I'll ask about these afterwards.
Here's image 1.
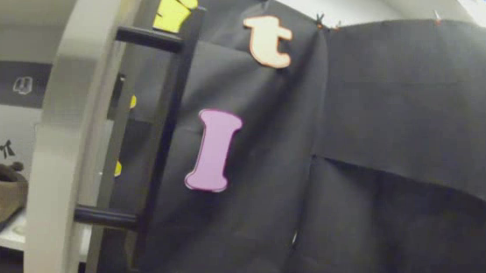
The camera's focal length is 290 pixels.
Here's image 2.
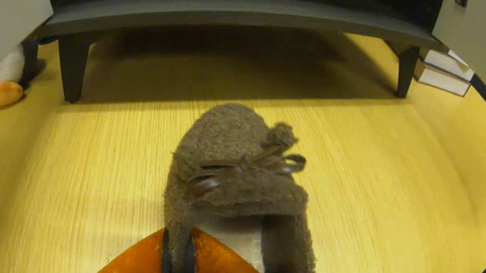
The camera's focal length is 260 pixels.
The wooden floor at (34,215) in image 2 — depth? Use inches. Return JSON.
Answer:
{"value_in": 7.0}
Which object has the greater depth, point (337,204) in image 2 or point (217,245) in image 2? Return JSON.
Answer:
{"value": "point (337,204) in image 2"}
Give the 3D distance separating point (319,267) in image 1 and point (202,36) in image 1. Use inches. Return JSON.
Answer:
{"value_in": 39.2}
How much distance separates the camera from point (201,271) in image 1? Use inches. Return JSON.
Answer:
{"value_in": 36.2}
